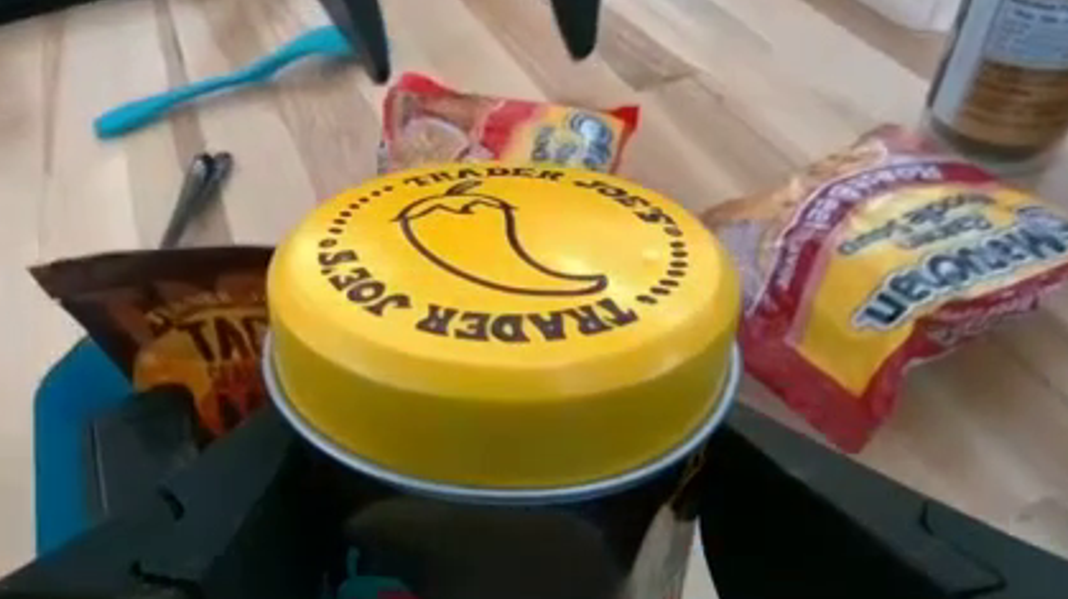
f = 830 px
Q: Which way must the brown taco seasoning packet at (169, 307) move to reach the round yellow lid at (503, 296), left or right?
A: right
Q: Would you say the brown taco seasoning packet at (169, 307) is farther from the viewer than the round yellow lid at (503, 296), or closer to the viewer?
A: farther
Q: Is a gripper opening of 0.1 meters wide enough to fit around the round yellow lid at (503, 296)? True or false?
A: true
